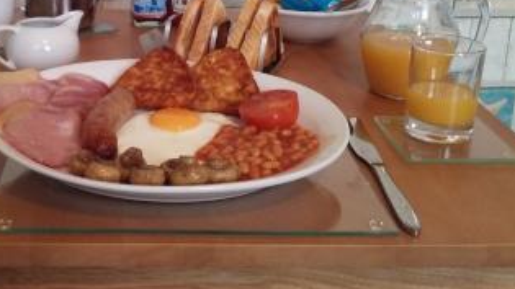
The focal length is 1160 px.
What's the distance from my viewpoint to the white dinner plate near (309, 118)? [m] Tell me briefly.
Roughly 1.003 m from the viewpoint.
